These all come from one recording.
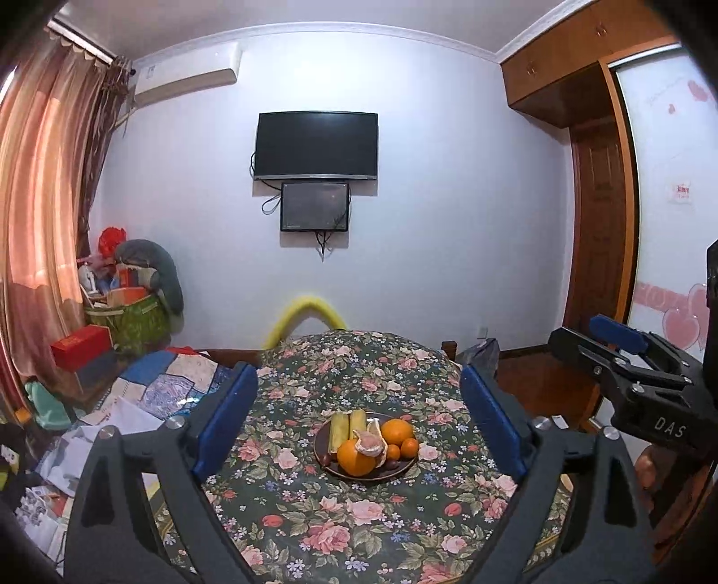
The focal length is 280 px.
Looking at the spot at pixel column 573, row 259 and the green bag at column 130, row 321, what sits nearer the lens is the green bag at column 130, row 321.
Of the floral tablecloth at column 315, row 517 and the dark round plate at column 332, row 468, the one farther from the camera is the dark round plate.
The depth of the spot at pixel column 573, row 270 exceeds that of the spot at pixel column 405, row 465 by 1.4 m.
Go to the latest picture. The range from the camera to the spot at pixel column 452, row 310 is 1.9 m.
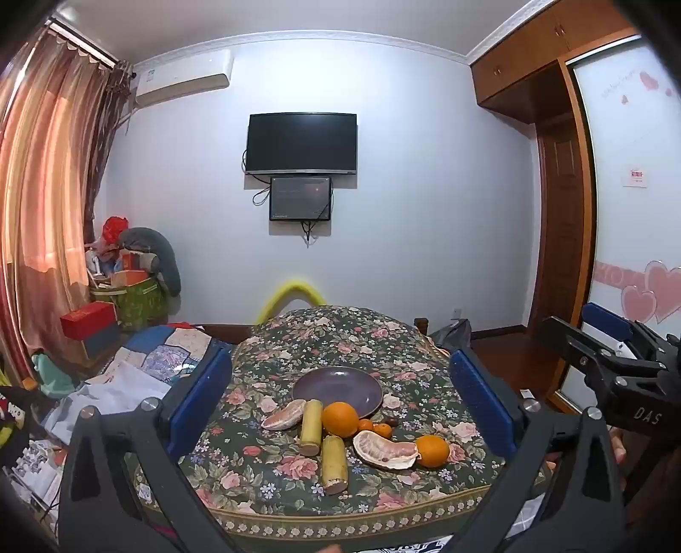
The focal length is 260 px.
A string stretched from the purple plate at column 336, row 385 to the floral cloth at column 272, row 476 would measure 0.3 m.
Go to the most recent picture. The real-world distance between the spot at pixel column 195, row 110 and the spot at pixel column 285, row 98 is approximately 0.7 m.
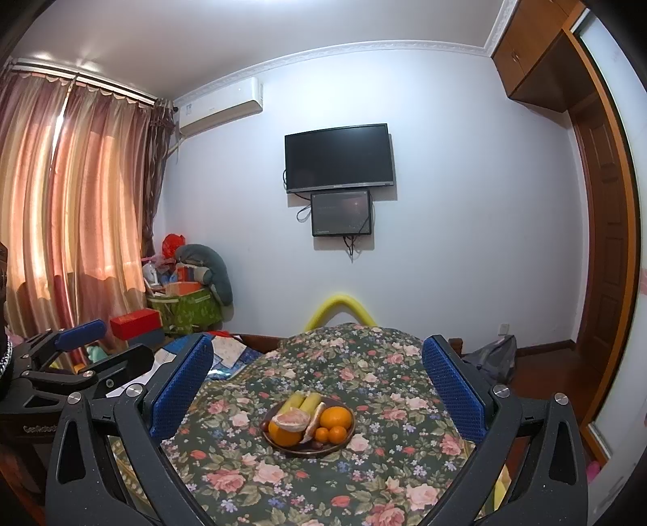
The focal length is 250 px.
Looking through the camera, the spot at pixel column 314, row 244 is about 1.7 m away.
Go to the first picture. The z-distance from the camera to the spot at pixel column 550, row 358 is 2.0 m.
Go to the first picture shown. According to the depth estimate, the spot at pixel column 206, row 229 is 1.5 m from the camera.
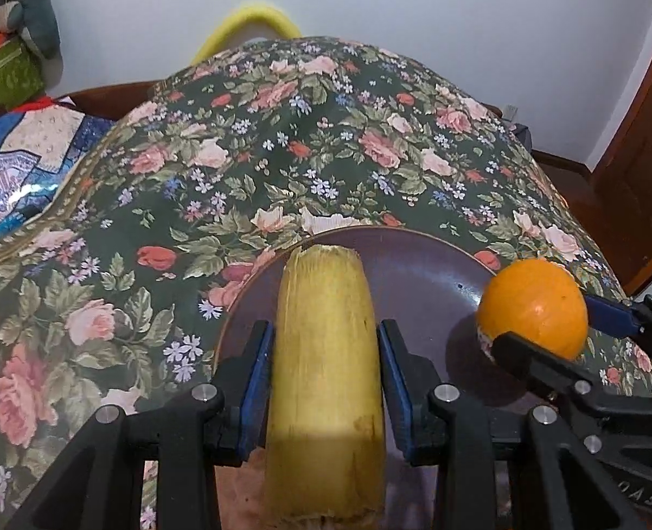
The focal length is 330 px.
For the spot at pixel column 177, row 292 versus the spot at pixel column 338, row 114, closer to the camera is the spot at pixel column 177, row 292.
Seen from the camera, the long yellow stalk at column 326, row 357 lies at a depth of 0.1 m.
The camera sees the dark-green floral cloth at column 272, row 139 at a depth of 0.3 m.
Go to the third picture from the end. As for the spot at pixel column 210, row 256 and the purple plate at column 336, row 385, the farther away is the spot at pixel column 210, row 256.
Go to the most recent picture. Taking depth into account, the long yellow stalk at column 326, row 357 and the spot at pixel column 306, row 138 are 0.3 m apart.
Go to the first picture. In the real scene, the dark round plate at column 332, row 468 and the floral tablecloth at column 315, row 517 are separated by 0.1 m, point to point.
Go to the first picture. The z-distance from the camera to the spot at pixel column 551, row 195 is 1.8 m.
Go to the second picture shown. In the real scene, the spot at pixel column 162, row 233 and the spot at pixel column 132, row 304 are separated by 0.6 m, point to point.
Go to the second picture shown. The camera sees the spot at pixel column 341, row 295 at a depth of 1.8 m.
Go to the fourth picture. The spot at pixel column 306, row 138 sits 0.3 m from the camera.
